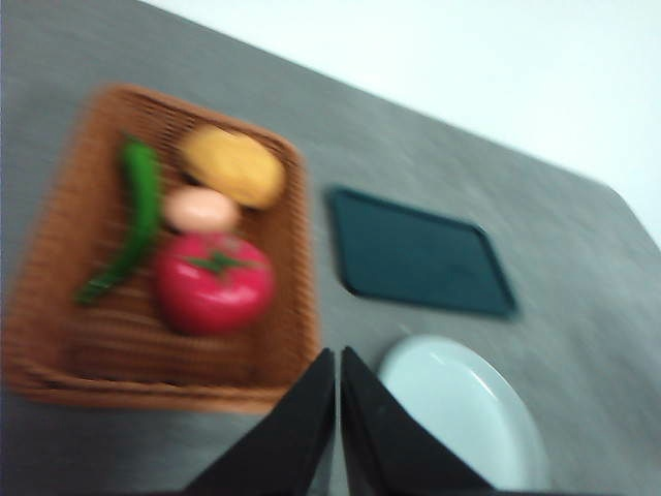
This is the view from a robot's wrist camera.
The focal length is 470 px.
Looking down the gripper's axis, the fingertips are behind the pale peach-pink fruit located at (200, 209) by 283 millimeters.
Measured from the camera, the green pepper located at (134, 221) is 377 millimeters away.
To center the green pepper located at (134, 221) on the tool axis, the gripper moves 164 millimeters to the left and 41 millimeters down.
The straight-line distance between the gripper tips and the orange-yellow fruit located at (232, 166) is 334 millimeters.
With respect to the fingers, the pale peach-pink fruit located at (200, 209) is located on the left.
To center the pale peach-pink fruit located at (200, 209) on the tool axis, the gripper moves 119 millimeters to the left and 38 millimeters down.
